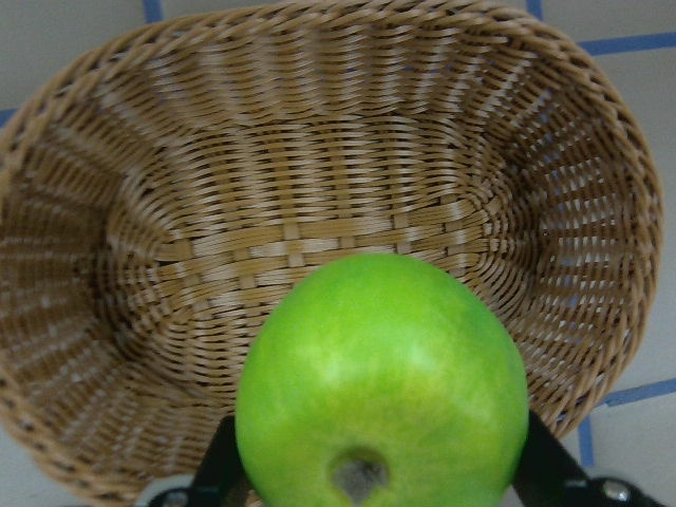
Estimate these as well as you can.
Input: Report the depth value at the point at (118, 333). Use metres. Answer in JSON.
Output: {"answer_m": 0.279}
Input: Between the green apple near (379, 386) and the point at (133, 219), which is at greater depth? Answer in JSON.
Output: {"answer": "point at (133, 219)"}
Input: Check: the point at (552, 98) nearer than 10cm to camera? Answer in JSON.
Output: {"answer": false}
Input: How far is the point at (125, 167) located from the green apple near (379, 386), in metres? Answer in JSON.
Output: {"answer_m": 0.214}
